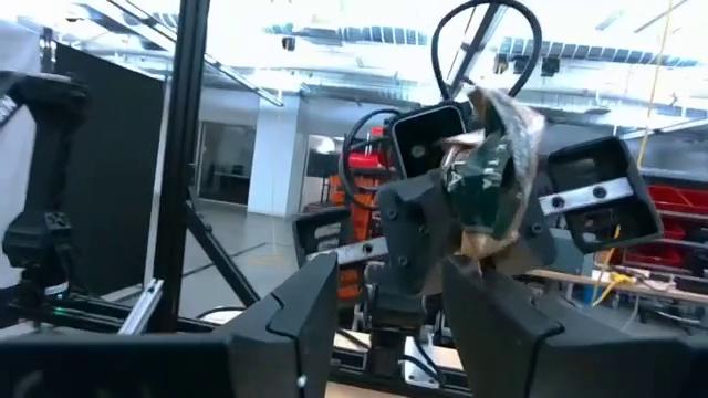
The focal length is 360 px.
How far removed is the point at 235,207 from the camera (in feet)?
16.680

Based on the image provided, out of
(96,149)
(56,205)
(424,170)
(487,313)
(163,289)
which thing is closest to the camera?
(487,313)

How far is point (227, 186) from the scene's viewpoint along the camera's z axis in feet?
16.489

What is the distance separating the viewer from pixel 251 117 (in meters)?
5.026

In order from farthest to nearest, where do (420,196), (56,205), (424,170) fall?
(56,205) → (424,170) → (420,196)

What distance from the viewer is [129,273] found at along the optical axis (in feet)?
8.123

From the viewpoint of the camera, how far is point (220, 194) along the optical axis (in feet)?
16.483

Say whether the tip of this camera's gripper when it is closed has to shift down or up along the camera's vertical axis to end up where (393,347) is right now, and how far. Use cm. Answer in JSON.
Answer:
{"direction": "down", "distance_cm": 20.4}

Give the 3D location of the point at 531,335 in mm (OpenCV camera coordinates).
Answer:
(30, 23, 60)

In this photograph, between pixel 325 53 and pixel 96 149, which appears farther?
pixel 325 53

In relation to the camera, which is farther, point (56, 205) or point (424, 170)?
point (56, 205)

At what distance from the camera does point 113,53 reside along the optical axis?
441.2 centimetres

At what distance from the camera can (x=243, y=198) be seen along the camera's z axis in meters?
5.032

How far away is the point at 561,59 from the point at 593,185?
479.1cm

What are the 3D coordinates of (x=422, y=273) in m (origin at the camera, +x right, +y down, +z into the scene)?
(0.031, 0.034, 0.166)

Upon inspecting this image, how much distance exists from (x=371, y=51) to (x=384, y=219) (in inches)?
189.89

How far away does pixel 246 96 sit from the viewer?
197.65 inches

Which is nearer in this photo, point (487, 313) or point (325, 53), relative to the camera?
point (487, 313)

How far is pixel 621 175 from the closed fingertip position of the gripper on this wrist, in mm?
147

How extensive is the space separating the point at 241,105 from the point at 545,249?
5.318 meters

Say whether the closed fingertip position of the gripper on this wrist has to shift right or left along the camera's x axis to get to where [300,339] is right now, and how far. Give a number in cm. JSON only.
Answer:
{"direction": "left", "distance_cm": 2.0}

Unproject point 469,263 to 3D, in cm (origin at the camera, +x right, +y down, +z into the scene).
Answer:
(2.9, 1.6, 9.3)

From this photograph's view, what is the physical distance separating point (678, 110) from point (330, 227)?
585.6cm

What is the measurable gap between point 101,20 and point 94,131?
282.8 centimetres

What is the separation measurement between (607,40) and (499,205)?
4.907 m

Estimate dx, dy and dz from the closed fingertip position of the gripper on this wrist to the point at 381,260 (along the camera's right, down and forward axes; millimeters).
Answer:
(3, 13, 83)

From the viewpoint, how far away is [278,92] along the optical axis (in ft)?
16.437
